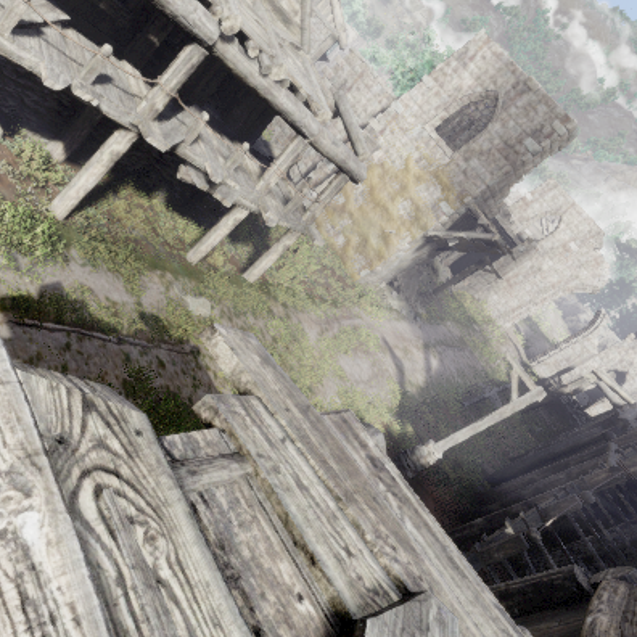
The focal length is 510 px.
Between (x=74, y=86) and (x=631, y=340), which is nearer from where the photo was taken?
(x=74, y=86)

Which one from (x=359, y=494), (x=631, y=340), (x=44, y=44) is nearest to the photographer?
(x=359, y=494)

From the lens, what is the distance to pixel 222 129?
13.5m

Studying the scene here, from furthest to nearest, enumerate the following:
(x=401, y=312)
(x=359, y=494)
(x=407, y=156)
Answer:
(x=401, y=312) > (x=407, y=156) > (x=359, y=494)

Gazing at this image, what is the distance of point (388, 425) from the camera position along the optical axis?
18.4m

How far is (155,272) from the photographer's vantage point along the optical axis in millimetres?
11872

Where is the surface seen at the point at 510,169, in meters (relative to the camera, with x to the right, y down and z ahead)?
(8.06, -6.45, 22.20)

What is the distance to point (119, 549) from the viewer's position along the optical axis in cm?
160

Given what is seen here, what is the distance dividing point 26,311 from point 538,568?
17631 mm

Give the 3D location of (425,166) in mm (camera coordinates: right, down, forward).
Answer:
(4824, -7077, 23487)

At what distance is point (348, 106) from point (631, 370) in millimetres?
35976

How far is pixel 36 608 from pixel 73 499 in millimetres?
339

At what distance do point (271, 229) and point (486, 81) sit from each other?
38.3ft

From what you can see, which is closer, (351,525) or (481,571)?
(351,525)

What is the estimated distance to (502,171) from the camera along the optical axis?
22.3 m

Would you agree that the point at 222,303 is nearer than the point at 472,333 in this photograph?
Yes

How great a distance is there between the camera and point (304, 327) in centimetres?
1723

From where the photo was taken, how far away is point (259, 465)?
2449mm

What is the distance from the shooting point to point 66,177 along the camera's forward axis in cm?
1123

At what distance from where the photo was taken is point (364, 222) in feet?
80.8

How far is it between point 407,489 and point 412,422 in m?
16.9

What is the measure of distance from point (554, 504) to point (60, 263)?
12.6 meters

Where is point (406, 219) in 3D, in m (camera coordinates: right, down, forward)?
(3.94, -4.69, 23.85)
